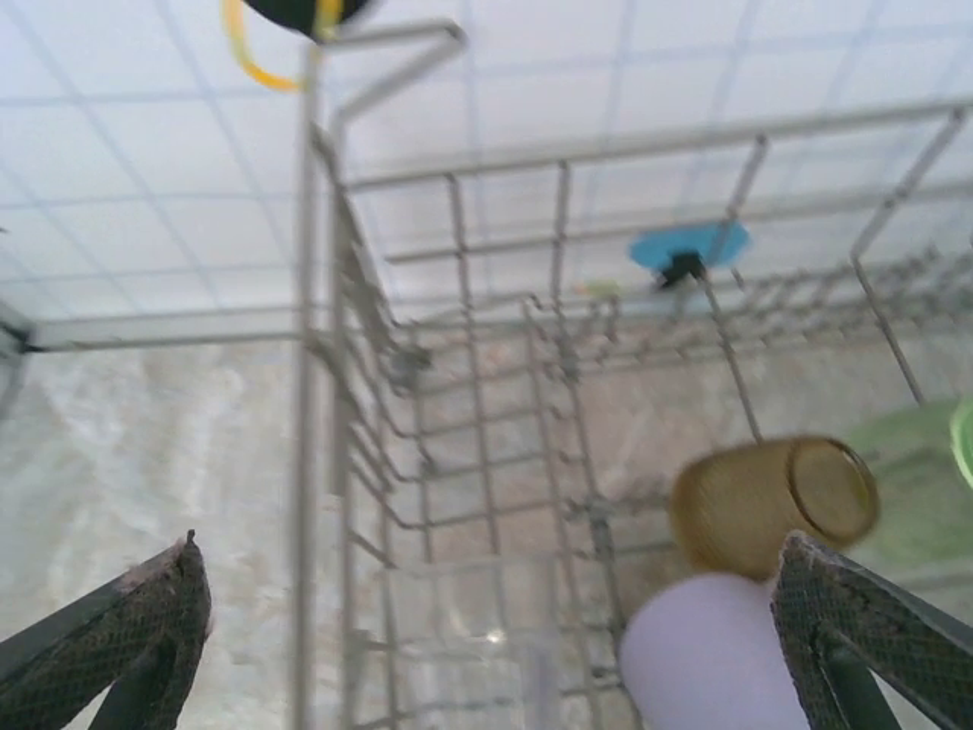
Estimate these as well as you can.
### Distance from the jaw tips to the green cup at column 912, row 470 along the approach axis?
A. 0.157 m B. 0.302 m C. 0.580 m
A

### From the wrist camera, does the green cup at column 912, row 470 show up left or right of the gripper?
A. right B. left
A

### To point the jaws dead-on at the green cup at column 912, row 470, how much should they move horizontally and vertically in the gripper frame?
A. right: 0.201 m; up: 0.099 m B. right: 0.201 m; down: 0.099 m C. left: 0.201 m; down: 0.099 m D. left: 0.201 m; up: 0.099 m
B

